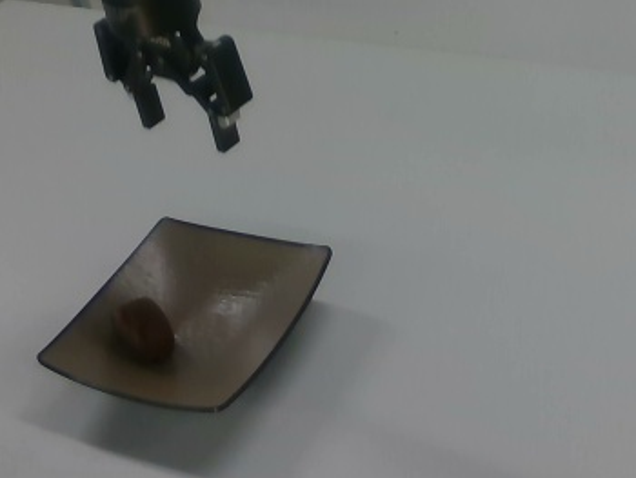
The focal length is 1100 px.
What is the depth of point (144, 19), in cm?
84.8
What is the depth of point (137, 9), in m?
0.84
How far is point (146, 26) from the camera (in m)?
0.85
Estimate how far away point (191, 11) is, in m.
0.87
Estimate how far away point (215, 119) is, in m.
0.90
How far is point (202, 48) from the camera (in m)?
0.86
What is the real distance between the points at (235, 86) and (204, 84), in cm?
2.6
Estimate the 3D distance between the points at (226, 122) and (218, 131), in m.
0.01
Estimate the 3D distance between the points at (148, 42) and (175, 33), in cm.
4.3
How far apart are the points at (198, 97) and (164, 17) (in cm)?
7.5
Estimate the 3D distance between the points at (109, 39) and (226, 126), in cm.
12.9
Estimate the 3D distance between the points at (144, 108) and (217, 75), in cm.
12.9
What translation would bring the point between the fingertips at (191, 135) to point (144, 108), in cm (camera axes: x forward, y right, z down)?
1.0, -4.3, -2.3
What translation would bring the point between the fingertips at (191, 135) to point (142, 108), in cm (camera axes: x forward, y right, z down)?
0.8, -4.4, -2.3
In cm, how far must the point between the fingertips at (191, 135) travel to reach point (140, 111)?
5.1
